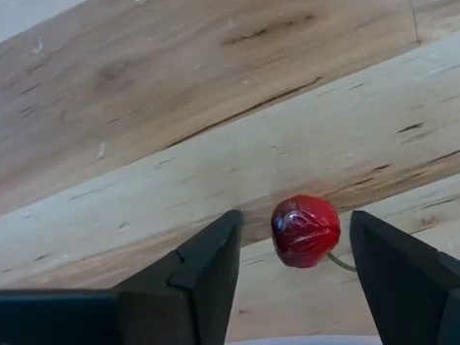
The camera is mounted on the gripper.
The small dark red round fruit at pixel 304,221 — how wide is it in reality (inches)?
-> 0.8 inches
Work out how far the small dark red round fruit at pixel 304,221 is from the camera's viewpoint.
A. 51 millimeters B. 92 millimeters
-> B.
